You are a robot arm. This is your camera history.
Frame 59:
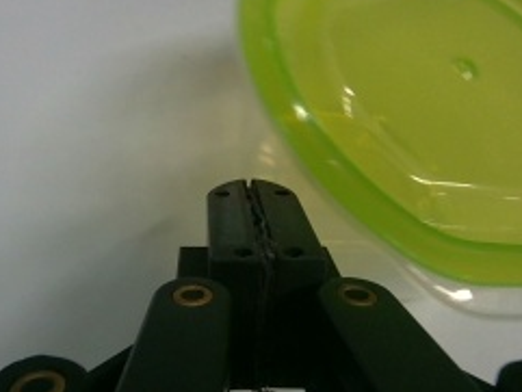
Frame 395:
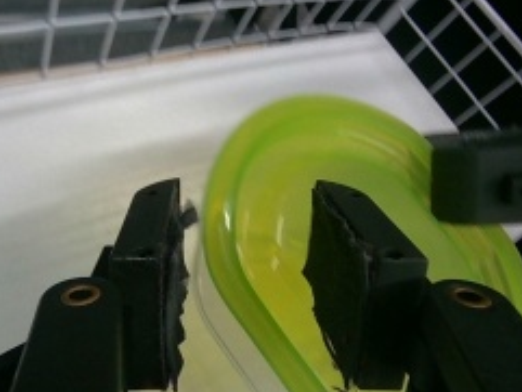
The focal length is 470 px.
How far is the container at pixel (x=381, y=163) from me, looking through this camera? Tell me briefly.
6.0 inches from the camera.
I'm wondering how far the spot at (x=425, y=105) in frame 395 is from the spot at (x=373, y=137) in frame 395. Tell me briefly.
Best guess: 6.6 inches.
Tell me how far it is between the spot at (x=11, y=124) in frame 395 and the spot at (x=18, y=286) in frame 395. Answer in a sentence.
I get 2.4 inches.
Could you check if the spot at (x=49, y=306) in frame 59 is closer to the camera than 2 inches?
no
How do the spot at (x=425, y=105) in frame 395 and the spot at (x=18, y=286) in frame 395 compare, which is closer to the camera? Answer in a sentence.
The nearer one is the spot at (x=18, y=286) in frame 395.
